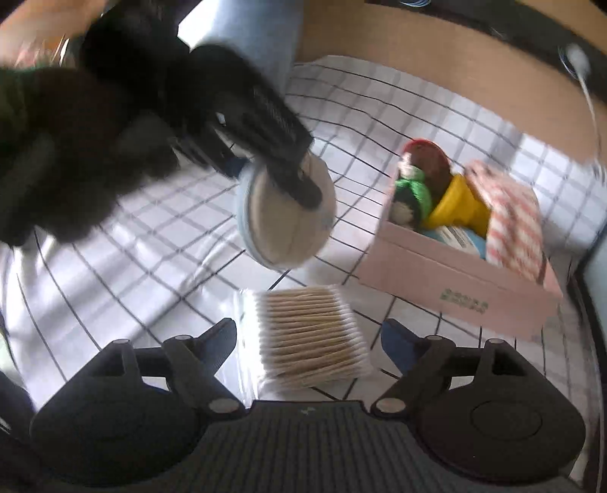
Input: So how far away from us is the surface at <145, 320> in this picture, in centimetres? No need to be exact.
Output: 20 cm.
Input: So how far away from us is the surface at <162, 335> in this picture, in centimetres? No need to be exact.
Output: 20 cm.
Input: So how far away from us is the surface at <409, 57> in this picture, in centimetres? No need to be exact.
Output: 36 cm.
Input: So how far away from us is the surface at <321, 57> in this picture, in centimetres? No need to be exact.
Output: 44 cm.
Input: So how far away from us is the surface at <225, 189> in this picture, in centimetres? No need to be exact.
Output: 36 cm.
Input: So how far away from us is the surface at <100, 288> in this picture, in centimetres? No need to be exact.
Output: 22 cm.
